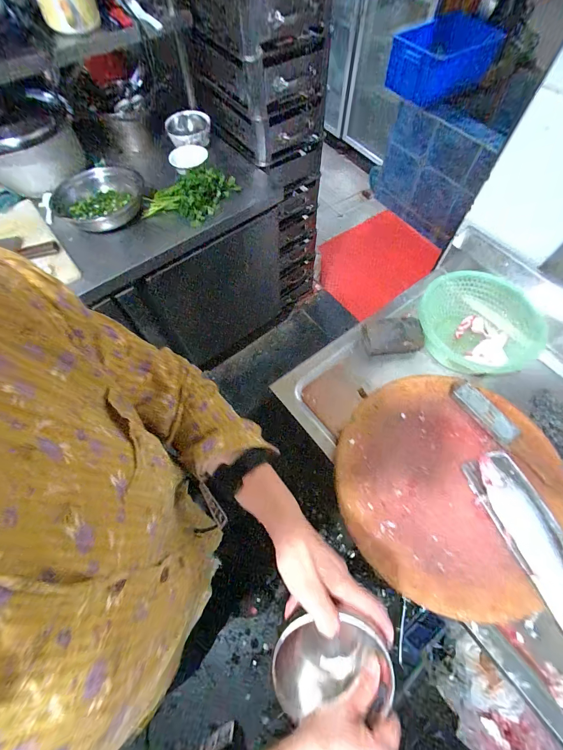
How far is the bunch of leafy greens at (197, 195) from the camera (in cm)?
93.6
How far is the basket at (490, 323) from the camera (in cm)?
72.7
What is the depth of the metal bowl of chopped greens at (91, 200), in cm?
94.6
